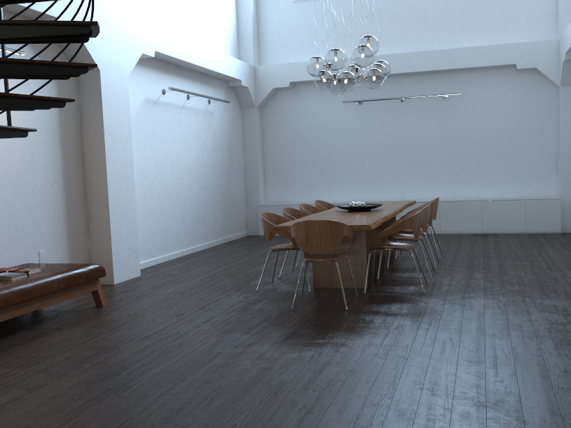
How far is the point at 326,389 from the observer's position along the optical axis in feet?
11.9

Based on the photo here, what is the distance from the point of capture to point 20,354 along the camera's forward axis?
4.67m

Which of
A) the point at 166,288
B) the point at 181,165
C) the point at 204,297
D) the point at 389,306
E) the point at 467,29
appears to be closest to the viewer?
the point at 389,306

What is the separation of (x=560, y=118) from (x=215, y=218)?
20.6 feet

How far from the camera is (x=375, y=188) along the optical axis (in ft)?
39.2

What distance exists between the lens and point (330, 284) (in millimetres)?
6665

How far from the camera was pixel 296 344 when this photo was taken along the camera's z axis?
15.0 feet

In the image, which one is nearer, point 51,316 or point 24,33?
point 24,33

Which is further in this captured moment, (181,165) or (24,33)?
(181,165)

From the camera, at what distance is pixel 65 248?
7.12 metres

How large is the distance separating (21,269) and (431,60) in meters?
8.12

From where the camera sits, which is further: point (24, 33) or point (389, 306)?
point (389, 306)

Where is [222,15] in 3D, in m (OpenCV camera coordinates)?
(-1.16, -3.68, 11.53)

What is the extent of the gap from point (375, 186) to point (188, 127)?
12.8 feet

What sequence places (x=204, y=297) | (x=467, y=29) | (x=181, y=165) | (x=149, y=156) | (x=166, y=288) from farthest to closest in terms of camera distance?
1. (x=467, y=29)
2. (x=181, y=165)
3. (x=149, y=156)
4. (x=166, y=288)
5. (x=204, y=297)

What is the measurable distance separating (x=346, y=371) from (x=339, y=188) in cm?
842

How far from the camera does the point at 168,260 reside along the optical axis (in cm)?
937

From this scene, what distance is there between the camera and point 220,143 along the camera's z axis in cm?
1130

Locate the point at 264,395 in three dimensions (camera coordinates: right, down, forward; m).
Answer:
(-0.12, 1.05, 3.57)

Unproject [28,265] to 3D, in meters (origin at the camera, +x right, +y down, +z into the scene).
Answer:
(-2.54, 0.51, 6.20)

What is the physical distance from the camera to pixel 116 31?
301 inches

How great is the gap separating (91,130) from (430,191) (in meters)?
6.60

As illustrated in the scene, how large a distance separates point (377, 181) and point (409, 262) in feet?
13.2
